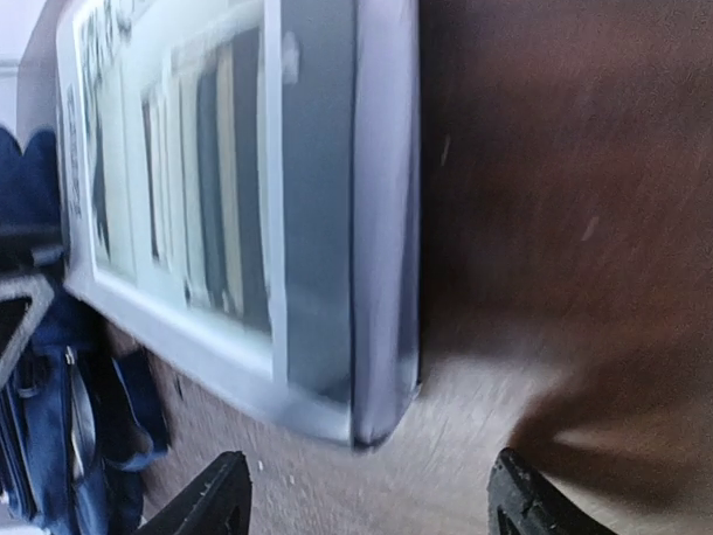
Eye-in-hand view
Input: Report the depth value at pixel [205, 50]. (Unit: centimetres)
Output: 9.0
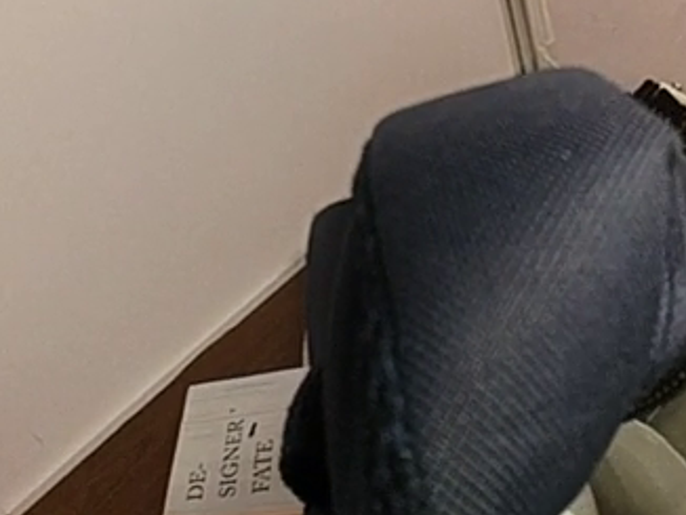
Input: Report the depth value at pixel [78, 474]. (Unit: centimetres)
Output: 70.8
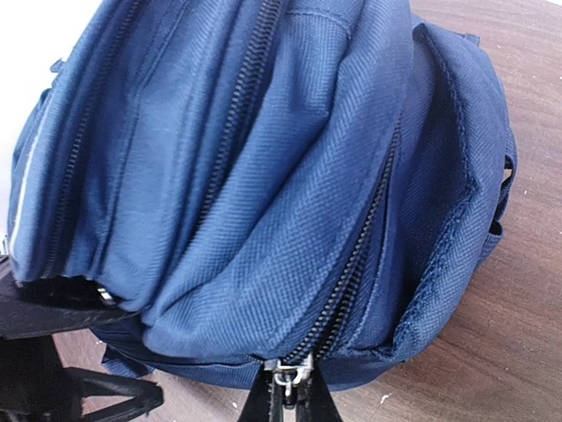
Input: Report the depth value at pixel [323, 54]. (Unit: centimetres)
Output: 6.3
